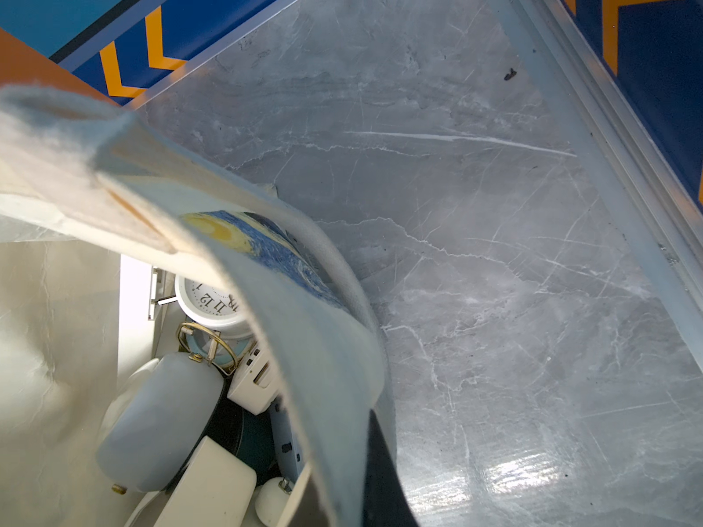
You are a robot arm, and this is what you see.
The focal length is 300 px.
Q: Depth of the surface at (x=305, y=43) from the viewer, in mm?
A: 378 mm
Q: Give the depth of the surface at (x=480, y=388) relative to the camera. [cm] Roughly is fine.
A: 27 cm
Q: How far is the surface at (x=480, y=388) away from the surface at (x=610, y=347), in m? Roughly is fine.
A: 0.11 m
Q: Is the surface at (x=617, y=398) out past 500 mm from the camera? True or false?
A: false
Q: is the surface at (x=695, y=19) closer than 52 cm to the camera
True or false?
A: true
